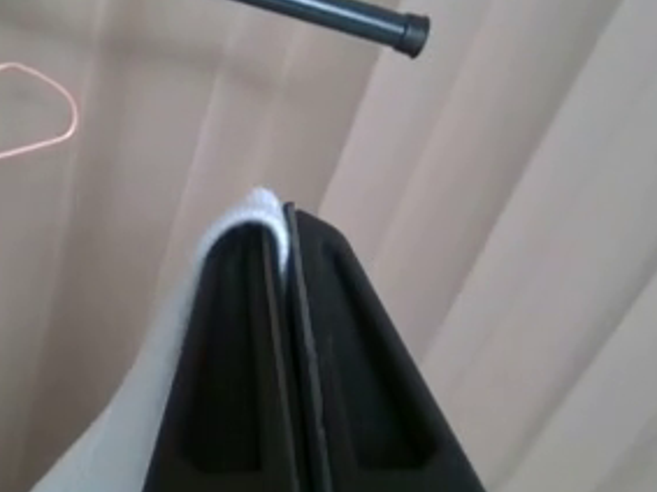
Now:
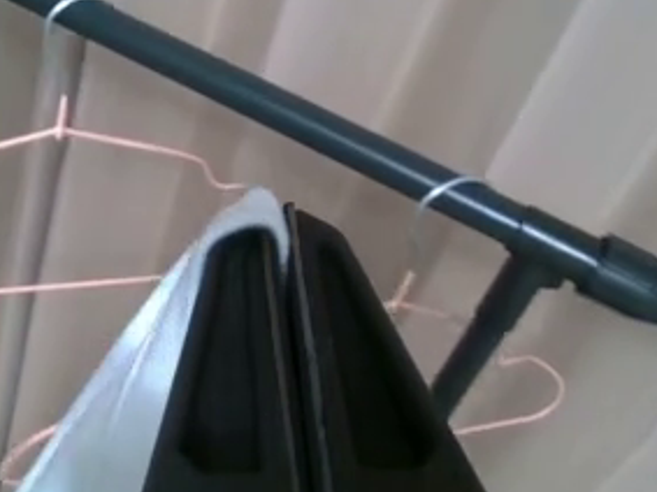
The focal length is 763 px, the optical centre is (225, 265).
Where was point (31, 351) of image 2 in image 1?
out of view
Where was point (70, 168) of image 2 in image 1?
out of view
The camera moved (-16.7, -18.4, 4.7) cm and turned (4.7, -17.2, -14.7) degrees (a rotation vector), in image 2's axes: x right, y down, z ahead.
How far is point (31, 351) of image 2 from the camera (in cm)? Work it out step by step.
In image 1: out of view, so can't triangulate
Depth by eye ~ 97.3 cm
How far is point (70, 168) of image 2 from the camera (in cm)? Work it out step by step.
In image 1: out of view, so can't triangulate
Depth by eye ~ 82.3 cm
